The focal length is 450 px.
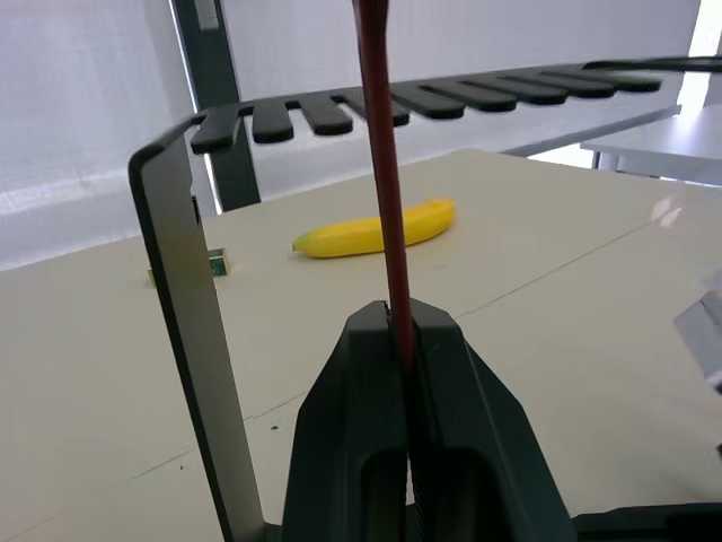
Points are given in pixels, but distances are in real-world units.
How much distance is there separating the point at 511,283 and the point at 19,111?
642 mm

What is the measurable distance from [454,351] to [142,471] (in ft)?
0.756

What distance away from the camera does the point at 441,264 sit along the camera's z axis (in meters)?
0.402

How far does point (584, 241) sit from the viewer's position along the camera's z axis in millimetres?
406

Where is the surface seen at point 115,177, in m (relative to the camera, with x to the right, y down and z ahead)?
(-0.357, -0.136, 0.646)

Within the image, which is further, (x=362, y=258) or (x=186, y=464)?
(x=362, y=258)

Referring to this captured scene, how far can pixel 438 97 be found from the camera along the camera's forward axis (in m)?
0.079

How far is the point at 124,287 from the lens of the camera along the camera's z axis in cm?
45.4

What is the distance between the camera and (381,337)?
2.86 inches

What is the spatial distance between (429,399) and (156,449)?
23.6cm

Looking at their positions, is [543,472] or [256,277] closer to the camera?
[543,472]

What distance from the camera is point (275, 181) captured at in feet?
2.424

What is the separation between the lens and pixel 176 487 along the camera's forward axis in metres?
0.222

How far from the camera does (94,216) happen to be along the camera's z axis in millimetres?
646

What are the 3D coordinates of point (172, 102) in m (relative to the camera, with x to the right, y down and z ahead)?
(-0.274, -0.247, 0.646)

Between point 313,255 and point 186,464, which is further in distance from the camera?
point 313,255

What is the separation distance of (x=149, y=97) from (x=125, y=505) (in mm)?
582

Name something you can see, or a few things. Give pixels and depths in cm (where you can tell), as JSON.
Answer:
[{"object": "black stand", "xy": [179, 282]}, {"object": "dark red strap", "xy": [379, 171], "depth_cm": 6.6}]
